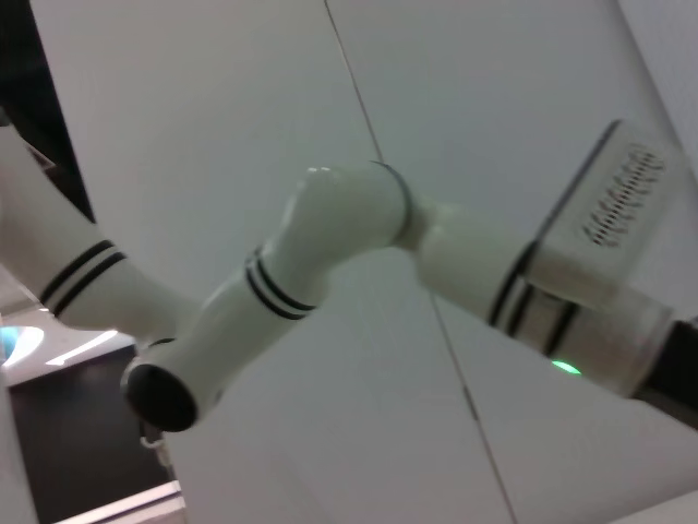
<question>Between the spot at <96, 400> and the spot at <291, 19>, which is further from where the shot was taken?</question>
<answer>The spot at <96, 400>.</answer>
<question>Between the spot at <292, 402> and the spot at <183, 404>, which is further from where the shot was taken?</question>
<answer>The spot at <292, 402>.</answer>
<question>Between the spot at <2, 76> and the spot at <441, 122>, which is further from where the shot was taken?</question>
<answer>The spot at <2, 76>.</answer>
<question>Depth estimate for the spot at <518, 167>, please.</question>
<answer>About 88 centimetres.</answer>
